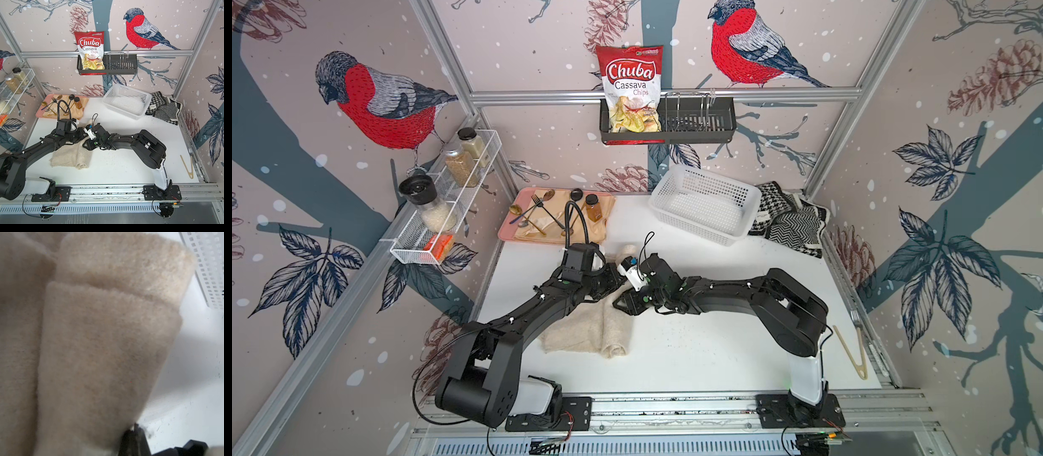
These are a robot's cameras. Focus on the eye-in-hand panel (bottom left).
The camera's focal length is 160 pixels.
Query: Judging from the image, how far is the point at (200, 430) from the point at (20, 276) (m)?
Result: 0.457 m
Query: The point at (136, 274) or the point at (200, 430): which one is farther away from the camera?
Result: The point at (200, 430)
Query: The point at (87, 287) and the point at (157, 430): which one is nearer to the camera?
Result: The point at (87, 287)
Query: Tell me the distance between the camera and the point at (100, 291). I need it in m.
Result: 0.079 m
